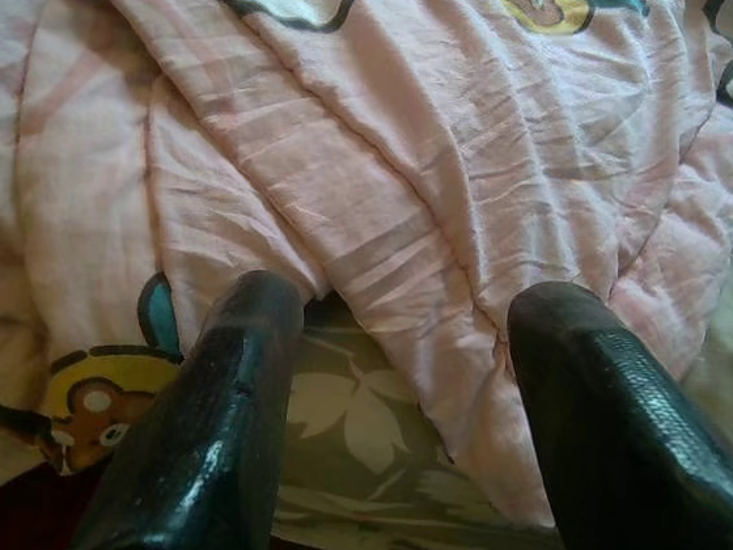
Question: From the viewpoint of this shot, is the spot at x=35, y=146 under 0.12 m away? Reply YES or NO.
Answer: NO

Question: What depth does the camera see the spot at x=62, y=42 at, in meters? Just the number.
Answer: 0.241

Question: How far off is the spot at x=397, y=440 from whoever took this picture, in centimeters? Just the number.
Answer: 26.6

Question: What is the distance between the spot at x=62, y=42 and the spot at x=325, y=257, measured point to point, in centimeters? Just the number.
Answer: 15.9

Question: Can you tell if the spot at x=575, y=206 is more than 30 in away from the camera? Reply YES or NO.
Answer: NO

